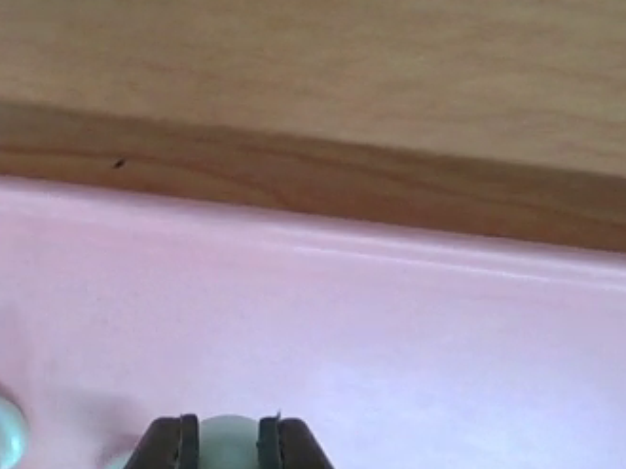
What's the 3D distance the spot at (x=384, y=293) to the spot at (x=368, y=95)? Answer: around 3.9 cm
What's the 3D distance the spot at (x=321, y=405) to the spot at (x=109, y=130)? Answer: around 7.1 cm
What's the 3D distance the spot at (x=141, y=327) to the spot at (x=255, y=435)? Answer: around 5.4 cm
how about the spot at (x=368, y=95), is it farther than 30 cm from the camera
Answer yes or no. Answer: no
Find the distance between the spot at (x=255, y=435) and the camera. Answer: around 10.1 cm
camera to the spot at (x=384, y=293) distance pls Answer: around 14.8 cm
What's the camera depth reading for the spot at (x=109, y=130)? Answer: around 13.5 cm
